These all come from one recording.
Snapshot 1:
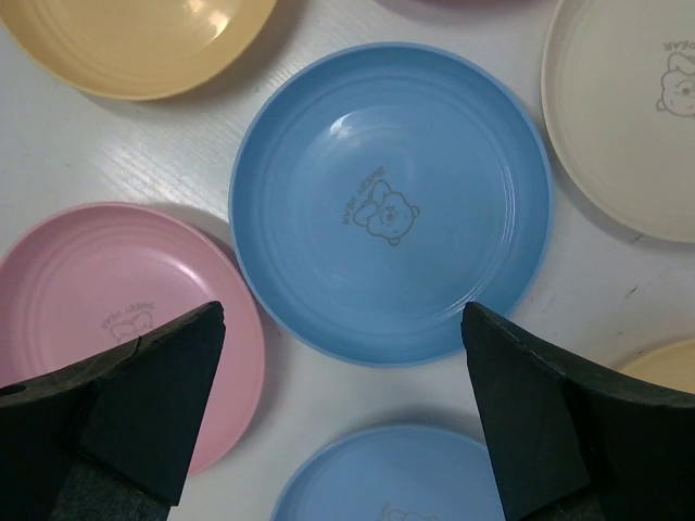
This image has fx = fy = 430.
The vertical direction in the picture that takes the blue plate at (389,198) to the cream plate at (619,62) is up.
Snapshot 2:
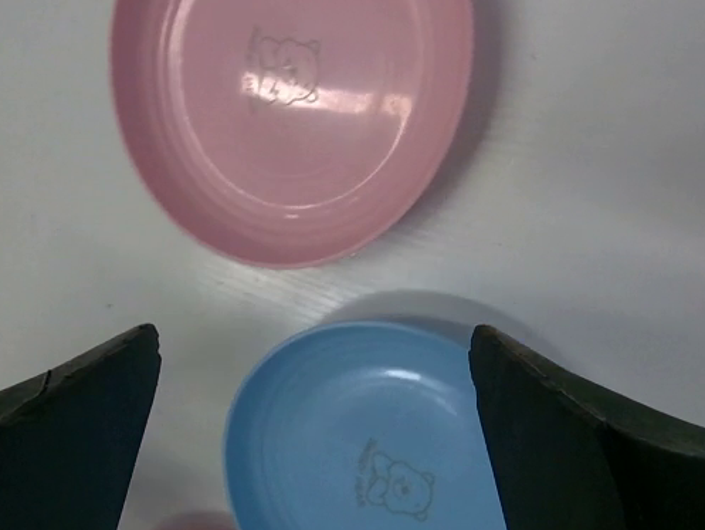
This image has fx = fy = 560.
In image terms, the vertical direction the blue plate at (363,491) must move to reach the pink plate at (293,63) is up.
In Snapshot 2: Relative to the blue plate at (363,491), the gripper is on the left.
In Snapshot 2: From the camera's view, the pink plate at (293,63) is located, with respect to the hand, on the left.
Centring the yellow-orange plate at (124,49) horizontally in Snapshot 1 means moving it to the right.
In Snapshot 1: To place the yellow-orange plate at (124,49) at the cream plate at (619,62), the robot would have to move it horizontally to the right in the image.
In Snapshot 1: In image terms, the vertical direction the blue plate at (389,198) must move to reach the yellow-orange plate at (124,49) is up.
